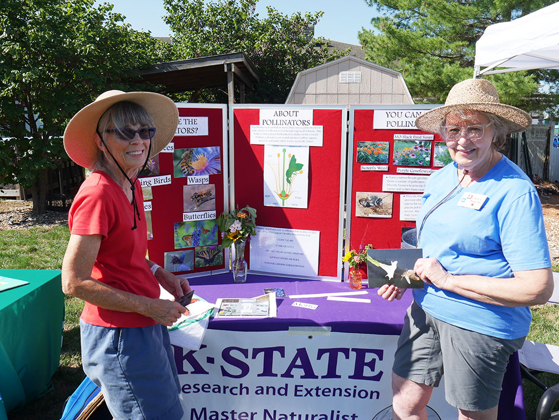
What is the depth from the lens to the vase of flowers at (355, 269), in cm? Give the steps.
Edges: (363, 243), (350, 288)
True size across the view ~ 31.5 cm
Apparent size = sqrt((363 - 350)**2 + (288 - 243)**2) = 47 px
Focal length ~ 400 px
Distance = focal length * true size / apparent size = 400 * 31.5 / 47 = 268.1 cm
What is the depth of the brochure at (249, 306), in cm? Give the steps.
Edges: (214, 310), (276, 304)
True size across the view ~ 36.9 cm
Apparent size = sqrt((276 - 214)**2 + (310 - 304)**2) = 62 px
Distance = focal length * true size / apparent size = 400 * 36.9 / 62 = 238.1 cm
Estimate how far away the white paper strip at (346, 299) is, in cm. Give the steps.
Edges: (327, 297), (370, 301)
True size across the view ~ 27.6 cm
Apparent size = sqrt((370 - 327)**2 + (301 - 297)**2) = 43 px
Distance = focal length * true size / apparent size = 400 * 27.6 / 43 = 256.7 cm
